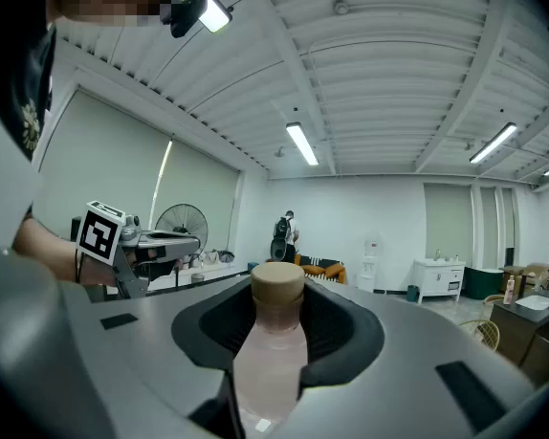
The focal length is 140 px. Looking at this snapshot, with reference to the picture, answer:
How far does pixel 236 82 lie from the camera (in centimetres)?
132.0

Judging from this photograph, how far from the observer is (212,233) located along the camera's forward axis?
10.172 ft

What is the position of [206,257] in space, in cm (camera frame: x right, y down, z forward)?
(-140.2, 79.9, 281.7)

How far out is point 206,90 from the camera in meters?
1.421

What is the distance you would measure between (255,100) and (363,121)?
1.613 meters

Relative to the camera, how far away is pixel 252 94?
4.937ft

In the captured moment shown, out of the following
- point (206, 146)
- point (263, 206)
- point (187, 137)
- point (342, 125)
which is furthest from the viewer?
point (263, 206)

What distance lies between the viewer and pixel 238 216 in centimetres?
343.7

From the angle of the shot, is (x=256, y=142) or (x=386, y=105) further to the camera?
(x=256, y=142)

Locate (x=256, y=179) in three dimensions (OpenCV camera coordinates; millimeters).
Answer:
(-491, -1104, 3890)

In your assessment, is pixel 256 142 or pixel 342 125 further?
pixel 256 142

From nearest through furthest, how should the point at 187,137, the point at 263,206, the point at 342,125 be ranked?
the point at 342,125 → the point at 187,137 → the point at 263,206

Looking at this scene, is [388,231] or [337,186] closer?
[388,231]

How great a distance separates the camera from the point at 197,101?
1630 mm

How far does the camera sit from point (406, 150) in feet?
6.665

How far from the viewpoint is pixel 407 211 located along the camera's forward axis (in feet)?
8.374

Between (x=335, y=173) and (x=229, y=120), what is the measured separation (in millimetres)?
2566

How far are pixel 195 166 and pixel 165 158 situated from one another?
2.006 feet

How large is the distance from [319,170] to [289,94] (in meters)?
2.285

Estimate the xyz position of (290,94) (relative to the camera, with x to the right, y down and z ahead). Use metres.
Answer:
(0.194, -1.571, 1.454)

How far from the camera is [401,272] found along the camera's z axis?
8.183 feet

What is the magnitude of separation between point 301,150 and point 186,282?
304.0 centimetres

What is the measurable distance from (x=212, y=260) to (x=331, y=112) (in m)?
3.374
